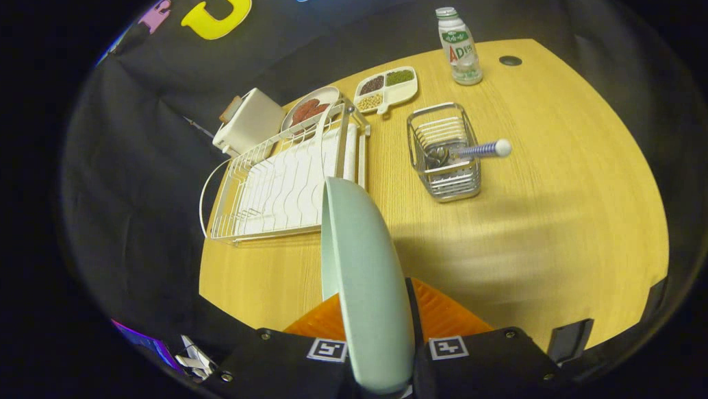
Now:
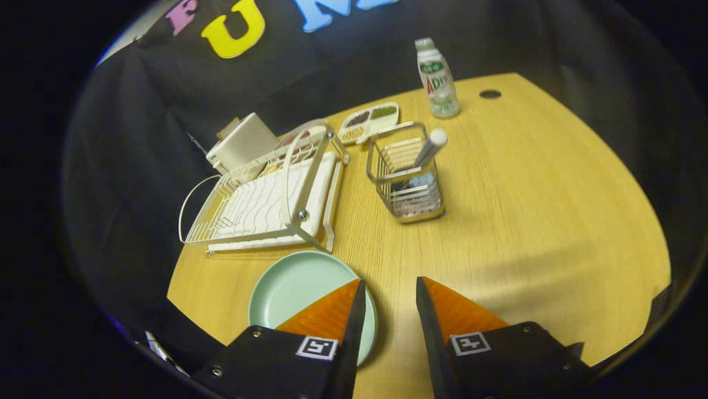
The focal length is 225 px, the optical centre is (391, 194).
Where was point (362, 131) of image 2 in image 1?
[380, 99]
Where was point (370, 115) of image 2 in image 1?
[384, 80]
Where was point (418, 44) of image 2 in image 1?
[439, 13]
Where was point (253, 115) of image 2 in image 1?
[255, 91]
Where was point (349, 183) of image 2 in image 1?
[376, 157]
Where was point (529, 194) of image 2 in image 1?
[558, 175]
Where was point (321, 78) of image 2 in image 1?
[324, 44]
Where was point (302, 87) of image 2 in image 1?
[304, 55]
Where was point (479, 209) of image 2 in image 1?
[513, 188]
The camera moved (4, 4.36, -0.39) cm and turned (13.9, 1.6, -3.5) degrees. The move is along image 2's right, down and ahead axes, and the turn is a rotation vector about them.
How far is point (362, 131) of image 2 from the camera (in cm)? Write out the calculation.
Same point in image 1: (380, 99)
Lens distortion: too large to triangulate
Estimated depth ≈ 49.5 cm
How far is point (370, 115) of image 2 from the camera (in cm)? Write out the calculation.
Same point in image 1: (384, 80)
Lens distortion: too large to triangulate
Estimated depth ≈ 54.2 cm
